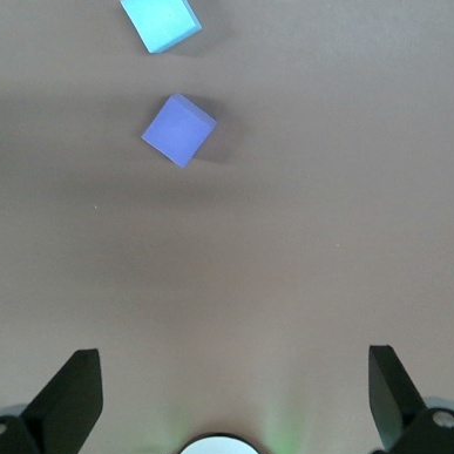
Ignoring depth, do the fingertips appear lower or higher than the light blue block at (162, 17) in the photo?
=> lower
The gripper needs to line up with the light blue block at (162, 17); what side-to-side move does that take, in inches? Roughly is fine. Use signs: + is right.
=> -4
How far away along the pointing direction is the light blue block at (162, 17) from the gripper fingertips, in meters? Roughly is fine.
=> 0.35
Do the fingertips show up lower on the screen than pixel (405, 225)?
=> yes
